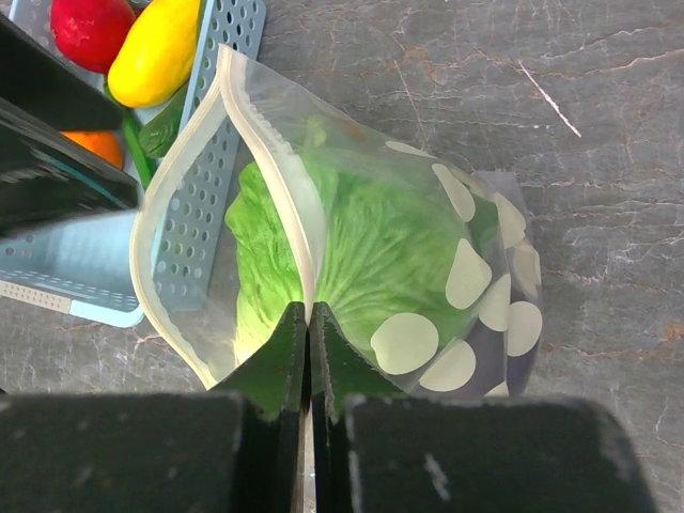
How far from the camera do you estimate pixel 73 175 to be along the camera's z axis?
0.17m

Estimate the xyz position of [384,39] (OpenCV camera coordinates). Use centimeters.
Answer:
(3.3, -17.0, 36.3)

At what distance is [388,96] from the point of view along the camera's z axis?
355 mm

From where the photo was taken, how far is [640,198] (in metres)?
0.30

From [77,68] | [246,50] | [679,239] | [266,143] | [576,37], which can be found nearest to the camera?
[266,143]

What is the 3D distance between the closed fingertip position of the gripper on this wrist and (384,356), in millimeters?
46

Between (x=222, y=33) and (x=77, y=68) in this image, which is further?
(x=77, y=68)

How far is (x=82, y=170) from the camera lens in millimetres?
170

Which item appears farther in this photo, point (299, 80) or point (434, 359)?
point (299, 80)

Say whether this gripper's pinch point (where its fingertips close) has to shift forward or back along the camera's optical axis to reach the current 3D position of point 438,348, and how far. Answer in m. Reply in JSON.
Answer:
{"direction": "forward", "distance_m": 0.046}

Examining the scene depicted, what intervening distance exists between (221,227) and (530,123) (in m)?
0.24

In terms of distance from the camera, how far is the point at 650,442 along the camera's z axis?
27.8cm

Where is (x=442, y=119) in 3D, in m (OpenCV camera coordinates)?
(0.073, -0.100, 0.341)

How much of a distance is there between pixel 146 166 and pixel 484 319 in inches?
12.38

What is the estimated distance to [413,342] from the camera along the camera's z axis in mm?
185

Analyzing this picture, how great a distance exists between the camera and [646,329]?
287 mm

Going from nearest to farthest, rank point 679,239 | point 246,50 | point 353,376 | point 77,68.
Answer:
point 353,376 → point 679,239 → point 246,50 → point 77,68

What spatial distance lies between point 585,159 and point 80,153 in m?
0.29

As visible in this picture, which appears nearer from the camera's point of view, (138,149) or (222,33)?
(222,33)

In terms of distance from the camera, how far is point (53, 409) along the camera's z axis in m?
0.03

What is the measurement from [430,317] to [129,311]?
0.21 meters

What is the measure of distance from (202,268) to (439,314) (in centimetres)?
22.5

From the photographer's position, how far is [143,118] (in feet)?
1.37

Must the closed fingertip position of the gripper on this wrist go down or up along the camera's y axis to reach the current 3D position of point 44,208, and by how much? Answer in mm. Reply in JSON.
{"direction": "up", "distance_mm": 36}

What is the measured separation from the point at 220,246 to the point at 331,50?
0.602 ft

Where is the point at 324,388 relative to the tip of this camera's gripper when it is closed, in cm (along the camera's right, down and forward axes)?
(0.8, 0.6, -6.8)

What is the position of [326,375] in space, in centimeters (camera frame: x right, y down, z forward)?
(-0.3, 2.3, 8.8)
